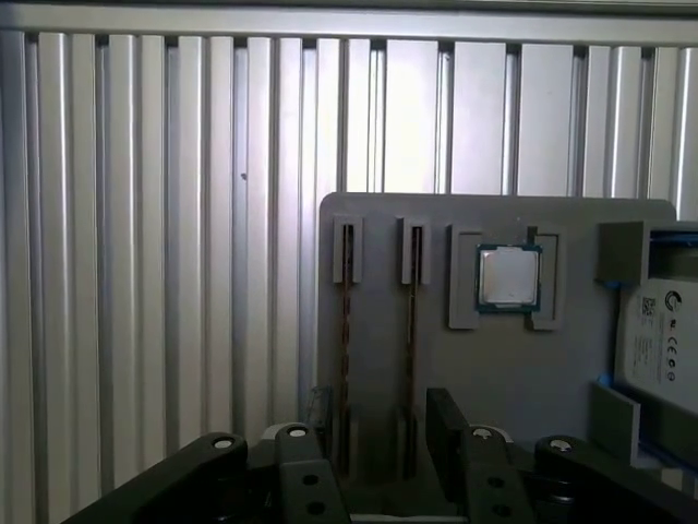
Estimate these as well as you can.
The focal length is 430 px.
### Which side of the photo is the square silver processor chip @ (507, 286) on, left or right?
Right.

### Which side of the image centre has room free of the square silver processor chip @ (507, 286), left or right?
Left.

